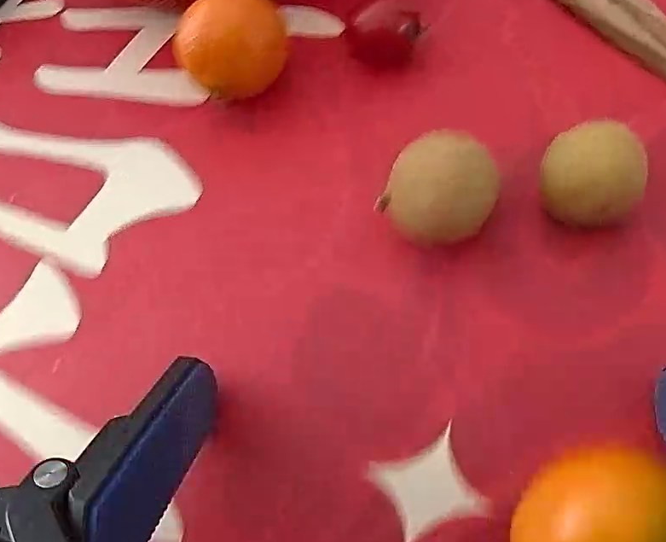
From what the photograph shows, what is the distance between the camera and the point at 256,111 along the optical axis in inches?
6.30

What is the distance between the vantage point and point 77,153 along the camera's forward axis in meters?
0.167

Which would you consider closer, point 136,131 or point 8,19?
point 136,131

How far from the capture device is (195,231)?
0.472 feet

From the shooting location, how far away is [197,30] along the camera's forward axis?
138 mm

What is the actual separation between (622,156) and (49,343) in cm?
16.0

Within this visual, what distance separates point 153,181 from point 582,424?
135mm

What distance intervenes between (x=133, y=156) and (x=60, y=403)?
0.080m

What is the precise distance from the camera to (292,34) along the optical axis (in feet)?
0.575

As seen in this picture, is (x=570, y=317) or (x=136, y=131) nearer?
(x=570, y=317)

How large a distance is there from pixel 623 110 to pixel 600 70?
19 mm

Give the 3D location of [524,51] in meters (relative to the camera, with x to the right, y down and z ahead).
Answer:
(0.062, -0.073, 0.156)

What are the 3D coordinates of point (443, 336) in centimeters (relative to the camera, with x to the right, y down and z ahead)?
(2.5, 1.5, 11.9)

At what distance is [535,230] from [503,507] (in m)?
0.069

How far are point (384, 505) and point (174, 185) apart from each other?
106mm

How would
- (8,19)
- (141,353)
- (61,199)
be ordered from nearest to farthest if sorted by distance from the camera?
(141,353) < (61,199) < (8,19)

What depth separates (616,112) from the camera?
0.139m

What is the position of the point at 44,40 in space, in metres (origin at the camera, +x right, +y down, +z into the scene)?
(-0.144, -0.102, 0.208)

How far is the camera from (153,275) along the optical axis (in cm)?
14.0

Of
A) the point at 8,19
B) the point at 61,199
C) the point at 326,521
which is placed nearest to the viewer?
the point at 326,521

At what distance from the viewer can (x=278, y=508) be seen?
4.28 inches

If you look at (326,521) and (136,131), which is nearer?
(326,521)

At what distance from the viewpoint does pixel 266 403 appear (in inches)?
4.71
